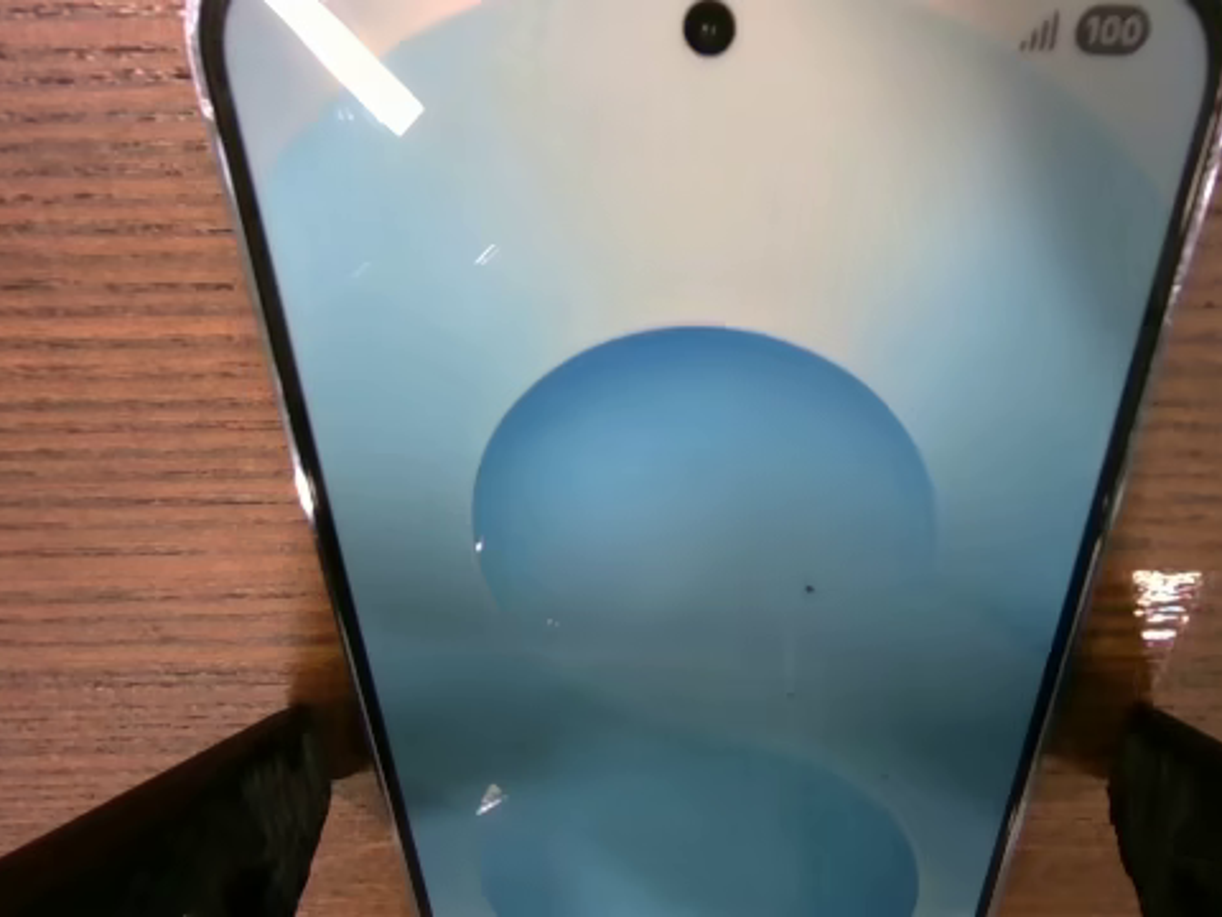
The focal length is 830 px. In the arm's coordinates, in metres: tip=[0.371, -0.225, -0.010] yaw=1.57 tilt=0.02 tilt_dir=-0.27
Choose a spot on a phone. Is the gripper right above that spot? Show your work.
Phone: at (716, 263)
Spot straight below the gripper: (718, 753)
Gap right in the picture ≈ 0.000 m
Gap up in the picture ≈ 0.059 m
Picture right, in the arm's axes = (cos(yaw), sin(yaw)) = (cos(1.57), sin(1.57)) = (0.001, 1.000)
Picture up, in the arm's axes = (-sin(yaw), cos(yaw)) = (-1.000, 0.001)
Move = gap right × picture right + gap up × picture up = 0.000 × (0.001, 1.000) + 0.059 × (-1.000, 0.001) = (-0.059, 0.000) m
Goal = tip + move = (0.371, -0.225) + (-0.059, 0.000) = (0.312, -0.225) m
Distance to move = √((-0.059)² + 0.000²) = 0.059 m
Lined up (within 0.02 m)? 0.059 ≥ 0.02, so no
